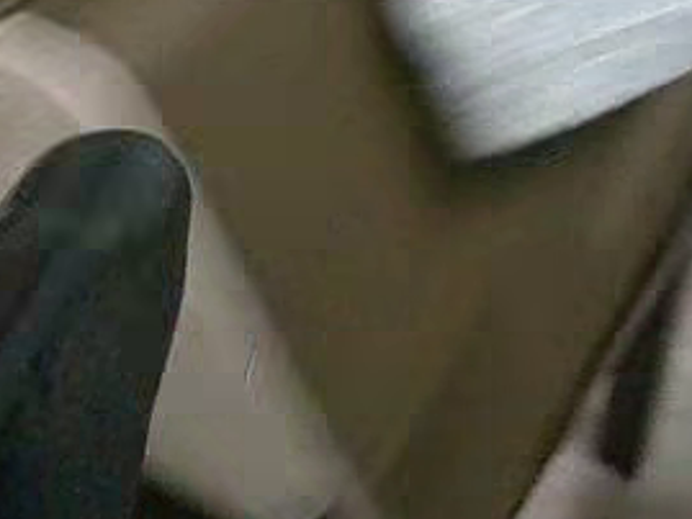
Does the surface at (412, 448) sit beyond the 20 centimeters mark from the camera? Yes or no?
Yes.
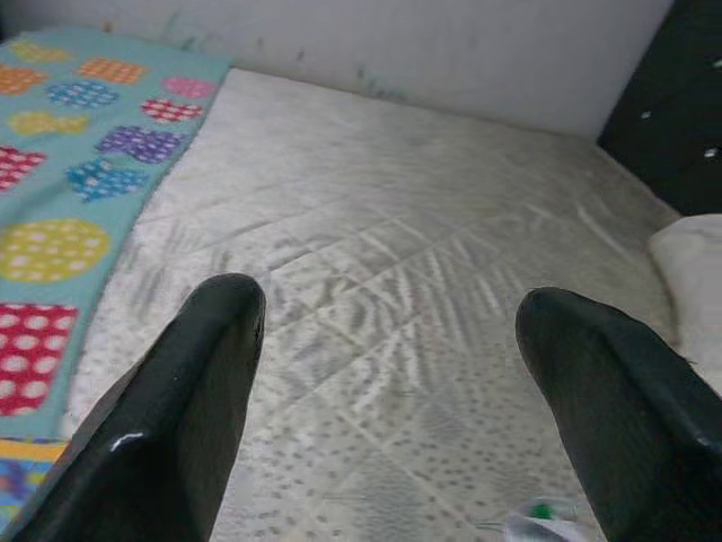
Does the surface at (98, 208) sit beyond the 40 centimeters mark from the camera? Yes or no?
Yes.
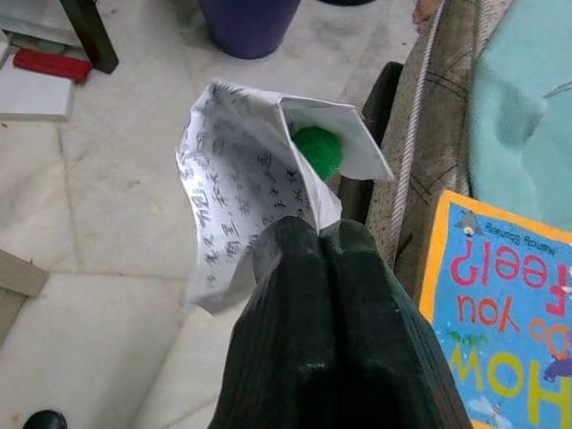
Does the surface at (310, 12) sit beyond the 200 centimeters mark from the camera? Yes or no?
No.
